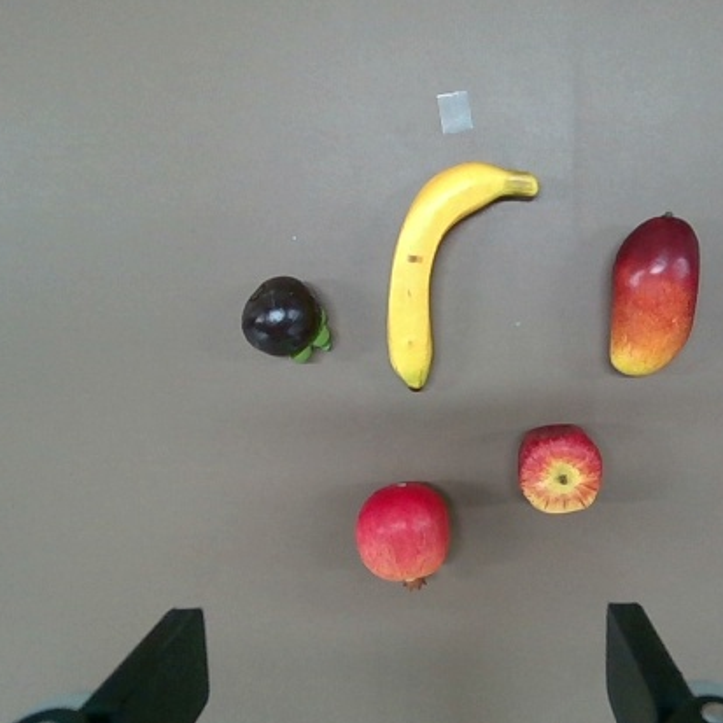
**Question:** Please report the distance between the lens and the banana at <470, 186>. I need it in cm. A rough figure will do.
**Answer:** 50

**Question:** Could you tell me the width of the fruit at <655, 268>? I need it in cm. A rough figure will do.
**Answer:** 6

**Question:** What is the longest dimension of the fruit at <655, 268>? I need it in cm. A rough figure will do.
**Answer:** 11

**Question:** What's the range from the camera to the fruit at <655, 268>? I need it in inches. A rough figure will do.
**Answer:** 19

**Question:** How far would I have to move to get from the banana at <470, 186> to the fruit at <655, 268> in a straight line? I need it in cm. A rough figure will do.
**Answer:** 15

